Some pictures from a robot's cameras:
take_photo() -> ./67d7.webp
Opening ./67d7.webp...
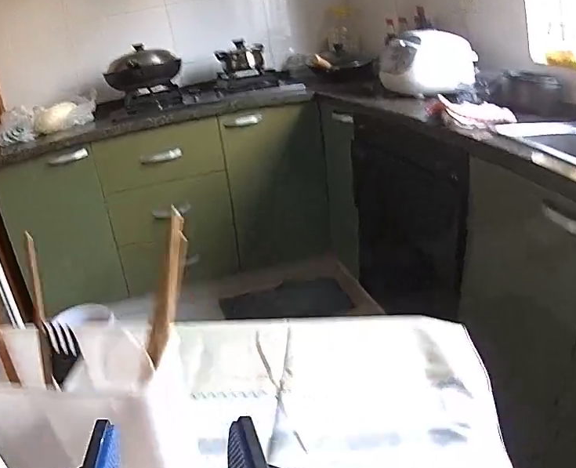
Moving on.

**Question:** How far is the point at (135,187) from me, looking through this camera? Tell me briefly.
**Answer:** Around 1.72 metres.

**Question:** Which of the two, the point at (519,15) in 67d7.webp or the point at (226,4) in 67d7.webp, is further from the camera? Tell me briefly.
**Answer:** The more distant is the point at (226,4) in 67d7.webp.

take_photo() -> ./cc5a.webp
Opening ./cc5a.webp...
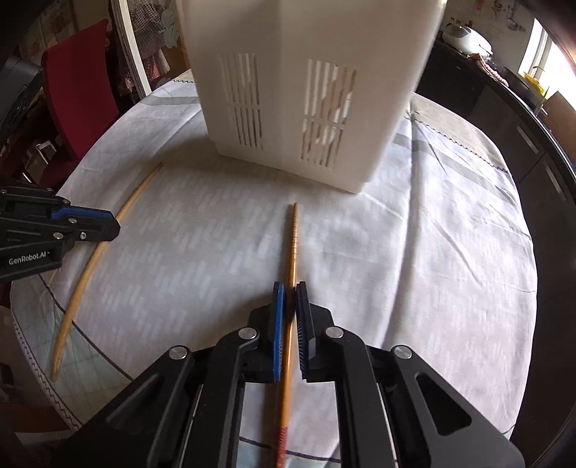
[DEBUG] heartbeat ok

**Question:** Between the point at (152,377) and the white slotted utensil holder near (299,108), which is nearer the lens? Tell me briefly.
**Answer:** The point at (152,377) is nearer.

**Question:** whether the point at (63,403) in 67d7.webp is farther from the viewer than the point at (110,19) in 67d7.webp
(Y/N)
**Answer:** N

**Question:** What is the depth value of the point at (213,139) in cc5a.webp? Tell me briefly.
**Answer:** Roughly 0.16 metres.

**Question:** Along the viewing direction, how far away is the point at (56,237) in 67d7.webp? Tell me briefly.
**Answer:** Maybe 1.68 metres.

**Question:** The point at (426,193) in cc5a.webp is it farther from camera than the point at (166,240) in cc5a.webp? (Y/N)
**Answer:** Y

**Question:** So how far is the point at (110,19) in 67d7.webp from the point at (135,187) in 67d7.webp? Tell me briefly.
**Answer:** Around 0.87 metres, point to point.

